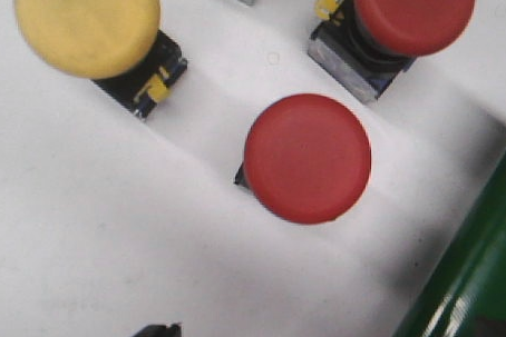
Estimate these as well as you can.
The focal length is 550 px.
### What does the red button at pixel 308,149 measure across? A rough figure will do.
Roughly 4 centimetres

